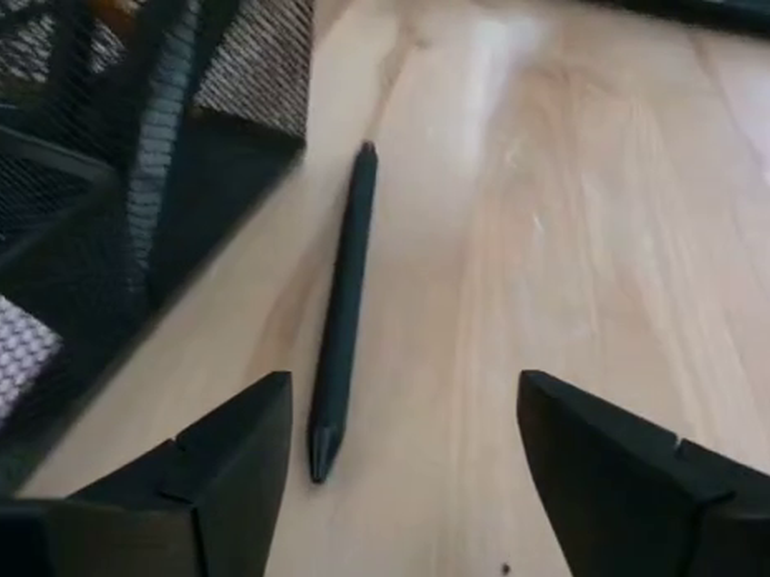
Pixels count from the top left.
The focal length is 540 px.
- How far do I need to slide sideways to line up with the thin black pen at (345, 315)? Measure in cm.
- left 1.3 cm
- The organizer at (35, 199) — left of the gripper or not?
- yes
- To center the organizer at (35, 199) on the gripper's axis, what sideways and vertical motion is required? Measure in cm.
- left 8.5 cm and up 3.4 cm
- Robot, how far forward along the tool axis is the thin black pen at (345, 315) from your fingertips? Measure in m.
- 0.054 m
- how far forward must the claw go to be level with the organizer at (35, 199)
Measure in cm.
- 2.9 cm
